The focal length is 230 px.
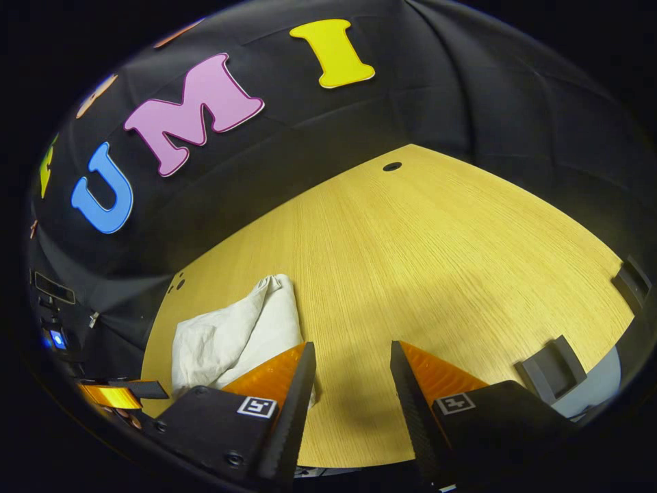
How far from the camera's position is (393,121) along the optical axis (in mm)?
590

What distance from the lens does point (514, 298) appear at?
0.169m

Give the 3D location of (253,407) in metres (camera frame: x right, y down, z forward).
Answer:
(-0.033, 0.072, 0.062)

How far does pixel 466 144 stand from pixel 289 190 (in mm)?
607

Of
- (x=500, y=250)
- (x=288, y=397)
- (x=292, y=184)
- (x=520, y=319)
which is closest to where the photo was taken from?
(x=288, y=397)

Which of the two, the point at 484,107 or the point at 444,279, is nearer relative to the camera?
the point at 444,279

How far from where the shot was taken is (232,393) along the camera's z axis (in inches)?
2.74

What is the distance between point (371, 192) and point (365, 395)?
0.468m

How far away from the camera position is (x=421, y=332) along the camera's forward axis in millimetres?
209

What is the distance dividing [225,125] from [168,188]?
0.290 meters

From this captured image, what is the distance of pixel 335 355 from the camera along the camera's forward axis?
0.795 ft

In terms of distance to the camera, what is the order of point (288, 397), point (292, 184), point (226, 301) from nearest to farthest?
point (288, 397), point (226, 301), point (292, 184)

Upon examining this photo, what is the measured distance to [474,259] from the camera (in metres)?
0.236

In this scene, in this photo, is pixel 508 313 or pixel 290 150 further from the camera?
pixel 290 150

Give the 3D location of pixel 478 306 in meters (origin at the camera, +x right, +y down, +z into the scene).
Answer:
(0.163, 0.075, 0.191)

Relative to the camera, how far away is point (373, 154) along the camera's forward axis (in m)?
0.678

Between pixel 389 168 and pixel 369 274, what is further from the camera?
pixel 389 168

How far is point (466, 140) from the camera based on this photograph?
0.506m

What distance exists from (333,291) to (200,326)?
0.245m

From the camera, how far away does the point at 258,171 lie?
62.8 cm

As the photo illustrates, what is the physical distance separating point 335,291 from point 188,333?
0.883 ft

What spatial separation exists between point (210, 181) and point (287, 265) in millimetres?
430

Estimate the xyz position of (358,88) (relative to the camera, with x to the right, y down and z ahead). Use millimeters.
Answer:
(73, -530, 483)
